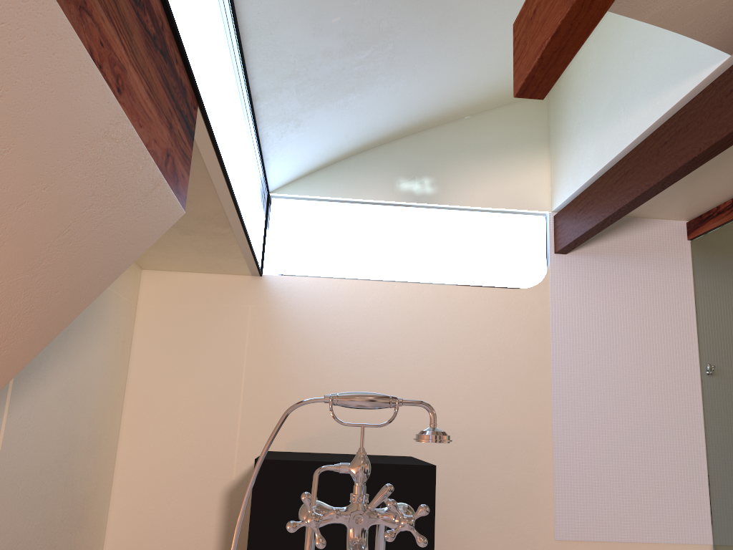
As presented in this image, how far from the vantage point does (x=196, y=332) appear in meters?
4.22

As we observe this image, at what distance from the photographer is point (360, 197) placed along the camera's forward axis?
455cm

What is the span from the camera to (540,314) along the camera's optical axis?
445cm

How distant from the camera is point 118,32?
124 cm

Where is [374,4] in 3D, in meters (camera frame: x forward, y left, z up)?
(2.98, -0.04, 1.39)

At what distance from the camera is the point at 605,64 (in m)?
3.92

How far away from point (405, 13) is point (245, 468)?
285 centimetres

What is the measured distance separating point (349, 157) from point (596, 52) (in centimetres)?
178

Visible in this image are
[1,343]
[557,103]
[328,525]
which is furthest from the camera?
[557,103]

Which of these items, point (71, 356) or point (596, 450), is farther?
point (596, 450)

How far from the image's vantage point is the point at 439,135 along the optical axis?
4.73 m

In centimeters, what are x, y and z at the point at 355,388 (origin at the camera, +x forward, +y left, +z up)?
(423, 7, -59)

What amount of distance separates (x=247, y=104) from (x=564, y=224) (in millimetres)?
2361

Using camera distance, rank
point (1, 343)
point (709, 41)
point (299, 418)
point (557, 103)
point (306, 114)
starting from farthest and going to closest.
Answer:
1. point (557, 103)
2. point (299, 418)
3. point (306, 114)
4. point (709, 41)
5. point (1, 343)

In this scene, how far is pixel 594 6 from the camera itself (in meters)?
1.66

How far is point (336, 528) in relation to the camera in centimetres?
300

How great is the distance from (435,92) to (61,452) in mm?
3068

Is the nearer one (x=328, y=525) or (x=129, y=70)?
(x=129, y=70)

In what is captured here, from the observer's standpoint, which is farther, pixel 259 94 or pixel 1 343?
pixel 259 94

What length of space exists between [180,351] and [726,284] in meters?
3.65

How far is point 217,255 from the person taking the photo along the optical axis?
151 inches

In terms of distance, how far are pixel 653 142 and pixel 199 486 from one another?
3.32m

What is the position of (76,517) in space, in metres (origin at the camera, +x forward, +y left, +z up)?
(3.41, 1.56, -1.17)
